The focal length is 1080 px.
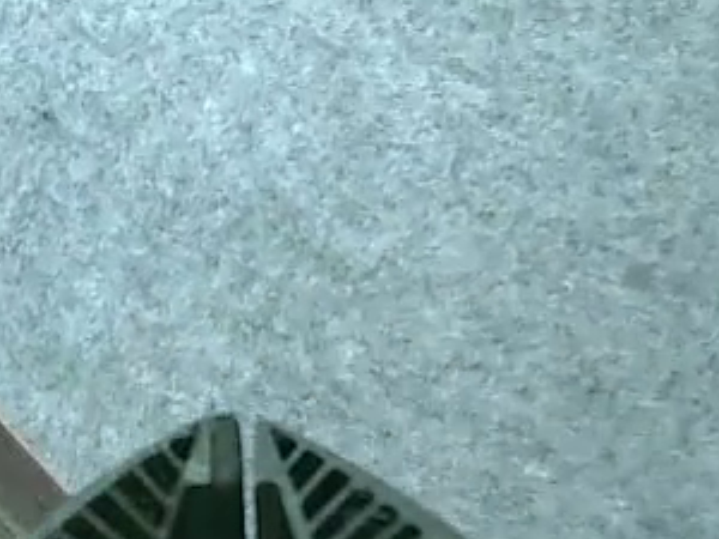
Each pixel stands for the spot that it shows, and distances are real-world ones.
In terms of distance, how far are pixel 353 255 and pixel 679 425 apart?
0.093 meters

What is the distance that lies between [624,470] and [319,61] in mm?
135

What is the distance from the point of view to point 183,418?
11.93 inches

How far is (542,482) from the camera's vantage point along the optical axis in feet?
0.894

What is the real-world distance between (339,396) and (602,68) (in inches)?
4.29

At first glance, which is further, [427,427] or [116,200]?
[116,200]

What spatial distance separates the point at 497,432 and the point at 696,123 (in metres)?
0.091

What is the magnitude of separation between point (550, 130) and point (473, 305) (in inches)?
1.93

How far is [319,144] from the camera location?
29.9cm

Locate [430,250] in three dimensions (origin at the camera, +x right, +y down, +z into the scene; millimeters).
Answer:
(19, -5, 287)

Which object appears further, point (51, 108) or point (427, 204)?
point (51, 108)

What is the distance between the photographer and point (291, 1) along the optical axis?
30.5cm

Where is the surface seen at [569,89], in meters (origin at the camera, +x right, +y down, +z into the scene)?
(0.053, -0.046, 0.280)

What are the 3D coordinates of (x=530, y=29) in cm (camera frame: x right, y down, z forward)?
(4.4, -6.2, 28.4)

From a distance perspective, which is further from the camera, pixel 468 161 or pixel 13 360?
pixel 13 360

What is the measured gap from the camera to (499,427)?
277mm

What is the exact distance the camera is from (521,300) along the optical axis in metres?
0.278

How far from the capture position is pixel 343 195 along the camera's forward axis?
0.295 meters

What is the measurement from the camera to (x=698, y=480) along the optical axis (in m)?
0.262

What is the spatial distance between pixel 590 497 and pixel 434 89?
4.42 inches

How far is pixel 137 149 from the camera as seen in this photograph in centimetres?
31.5
